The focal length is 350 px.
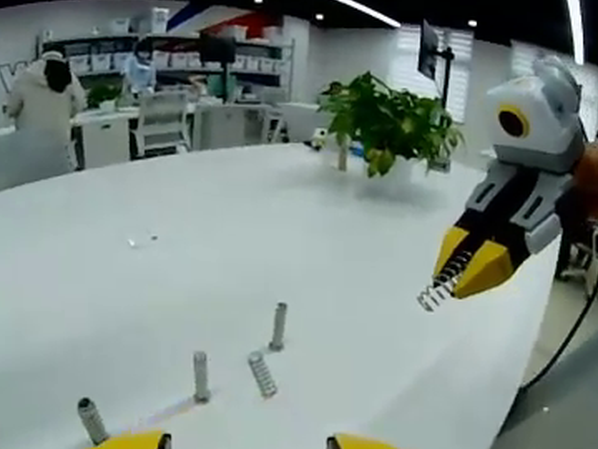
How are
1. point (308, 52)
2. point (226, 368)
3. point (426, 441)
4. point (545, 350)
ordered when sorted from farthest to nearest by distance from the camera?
point (308, 52)
point (545, 350)
point (226, 368)
point (426, 441)

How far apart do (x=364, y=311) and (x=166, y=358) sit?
262 millimetres

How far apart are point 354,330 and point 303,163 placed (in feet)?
2.936

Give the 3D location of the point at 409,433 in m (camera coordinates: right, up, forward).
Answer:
(0.112, -0.192, 0.280)

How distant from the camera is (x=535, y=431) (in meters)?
0.270

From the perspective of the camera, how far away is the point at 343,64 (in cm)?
684.1

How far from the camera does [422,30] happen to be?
72.79 inches

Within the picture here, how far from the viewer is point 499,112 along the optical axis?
0.228 meters

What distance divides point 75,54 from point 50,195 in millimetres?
5071

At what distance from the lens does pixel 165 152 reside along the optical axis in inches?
116.55

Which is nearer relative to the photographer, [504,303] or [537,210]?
[537,210]

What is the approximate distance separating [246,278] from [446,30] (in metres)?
6.625

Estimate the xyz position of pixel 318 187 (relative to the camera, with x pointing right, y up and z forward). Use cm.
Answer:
(5.4, 10.5, 98.3)

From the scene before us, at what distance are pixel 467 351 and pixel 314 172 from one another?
2.727ft

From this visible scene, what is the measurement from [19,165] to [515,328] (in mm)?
1444

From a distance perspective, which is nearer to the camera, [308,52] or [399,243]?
[399,243]

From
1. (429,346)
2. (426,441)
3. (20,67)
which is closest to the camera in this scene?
(426,441)

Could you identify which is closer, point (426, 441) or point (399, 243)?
point (426, 441)

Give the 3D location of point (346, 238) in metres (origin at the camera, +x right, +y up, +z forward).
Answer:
(0.092, -0.026, 0.675)

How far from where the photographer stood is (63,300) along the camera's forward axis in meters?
0.386

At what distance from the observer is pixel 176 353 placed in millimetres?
341

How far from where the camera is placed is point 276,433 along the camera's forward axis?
0.267m

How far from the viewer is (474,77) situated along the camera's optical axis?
5.103m
